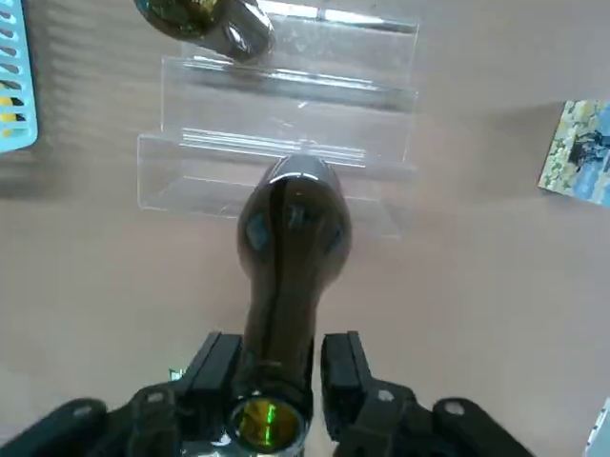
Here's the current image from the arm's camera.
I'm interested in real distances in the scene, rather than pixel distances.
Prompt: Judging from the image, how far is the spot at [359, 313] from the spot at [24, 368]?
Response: About 23.4 in.

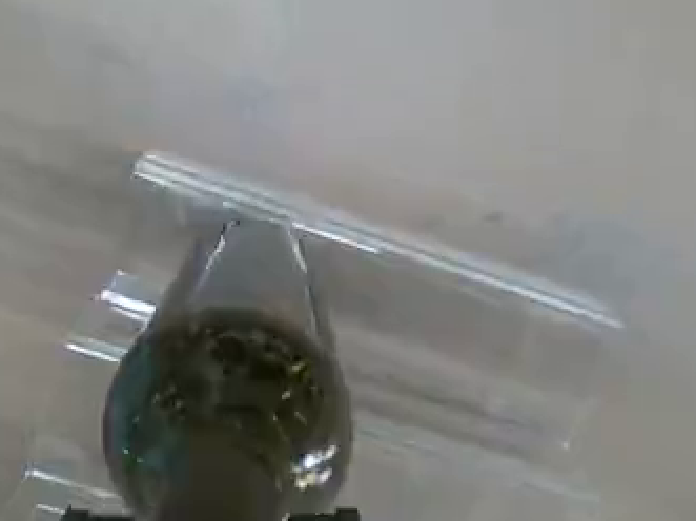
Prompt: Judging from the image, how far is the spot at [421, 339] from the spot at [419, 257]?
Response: About 2.0 in.

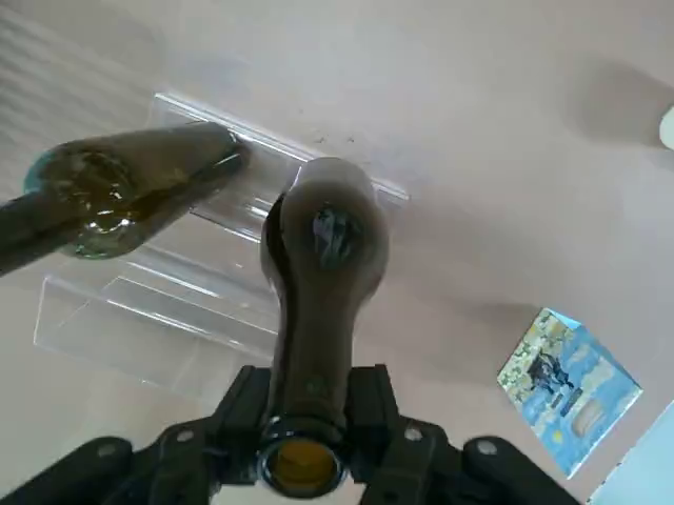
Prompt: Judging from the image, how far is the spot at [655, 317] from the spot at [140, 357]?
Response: About 26.8 in.

